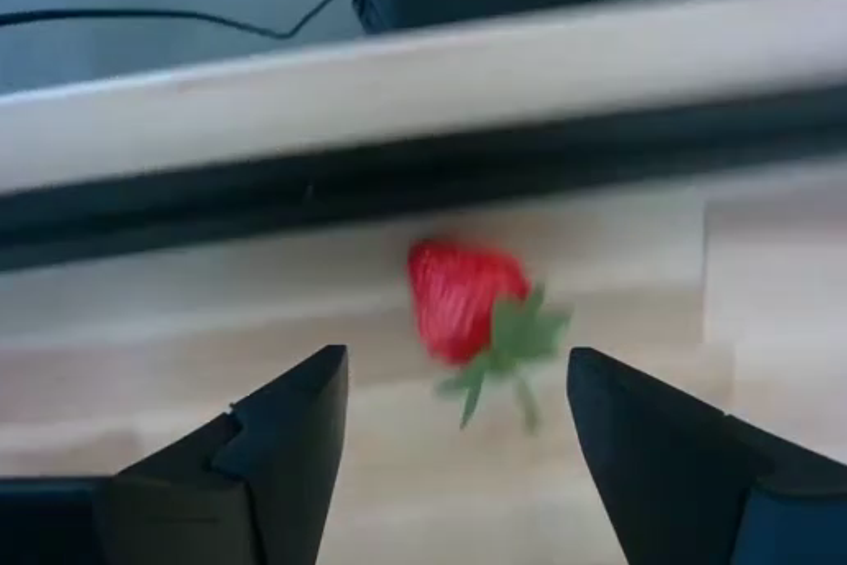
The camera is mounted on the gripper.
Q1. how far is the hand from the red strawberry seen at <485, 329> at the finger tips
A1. About 0.067 m from the red strawberry seen at <485, 329>.

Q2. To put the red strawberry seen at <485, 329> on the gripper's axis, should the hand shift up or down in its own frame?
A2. To aim directly at the red strawberry seen at <485, 329>, the end effector must shift, in its own frame, down.

